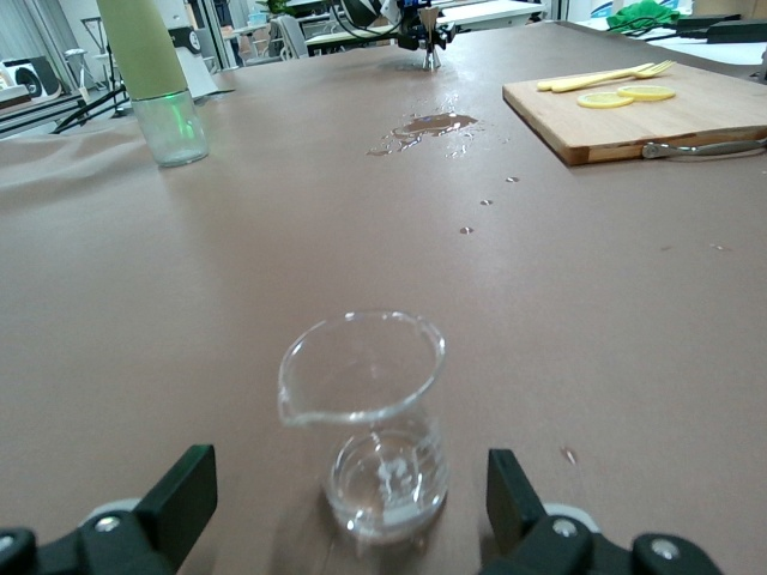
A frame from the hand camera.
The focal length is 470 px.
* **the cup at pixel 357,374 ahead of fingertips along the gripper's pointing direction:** 5.3 centimetres
